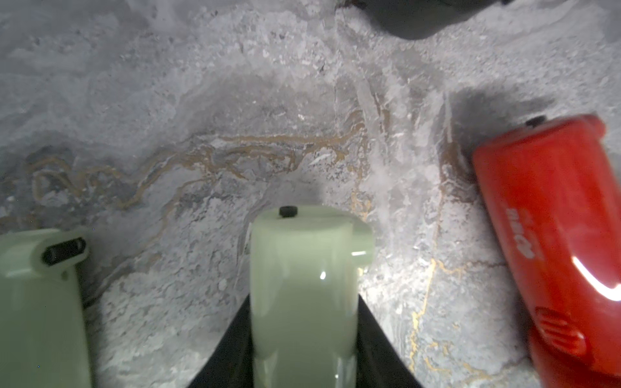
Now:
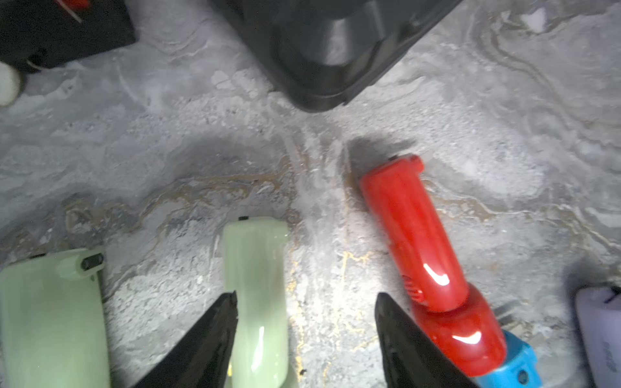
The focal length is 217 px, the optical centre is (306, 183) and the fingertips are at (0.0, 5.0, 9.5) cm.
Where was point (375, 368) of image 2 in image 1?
out of view
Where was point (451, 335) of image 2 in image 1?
out of view
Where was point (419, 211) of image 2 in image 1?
[598, 207]
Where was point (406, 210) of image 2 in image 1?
[571, 205]
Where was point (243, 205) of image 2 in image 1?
[288, 181]
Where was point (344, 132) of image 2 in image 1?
[448, 79]
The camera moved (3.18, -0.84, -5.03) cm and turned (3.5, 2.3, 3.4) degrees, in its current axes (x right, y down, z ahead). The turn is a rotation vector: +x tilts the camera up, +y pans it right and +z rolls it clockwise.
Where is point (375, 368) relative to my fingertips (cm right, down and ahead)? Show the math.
Match in image 1: out of view, so can't triangulate
Depth ≈ 15.8 cm
Right of the camera ≈ 5.0 cm
Down from the camera ≈ 12.6 cm
Offset = (right, down, depth) - fingertips = (5.0, 12.6, 15.8) - (0.0, 5.0, 9.5) = (5.0, 7.6, 6.3) cm
Is that point where the fingertips would close? no
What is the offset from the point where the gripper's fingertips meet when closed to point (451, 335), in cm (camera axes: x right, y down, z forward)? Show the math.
Match in image 1: out of view, so can't triangulate
Depth ≈ 12.4 cm
Right of the camera ≈ 8.3 cm
Down from the camera ≈ 8.2 cm
Offset = (right, down, depth) - fingertips = (8.3, 8.2, 12.4) - (0.0, 5.0, 9.5) = (8.3, 3.2, 2.9) cm
Is that point where the fingertips would close? no
